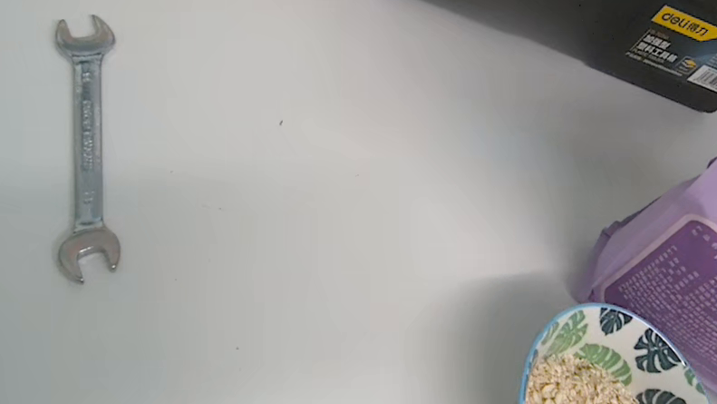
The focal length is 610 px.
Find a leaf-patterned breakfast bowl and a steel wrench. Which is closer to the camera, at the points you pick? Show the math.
Leaf-patterned breakfast bowl: pixel (601, 333), depth ≈ 33.2 cm
Steel wrench: pixel (87, 238), depth ≈ 29.7 cm
Compare the depths: 29.7 < 33.2
Closer: steel wrench
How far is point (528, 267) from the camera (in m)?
0.392
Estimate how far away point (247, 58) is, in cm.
38.8
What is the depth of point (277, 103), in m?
0.381
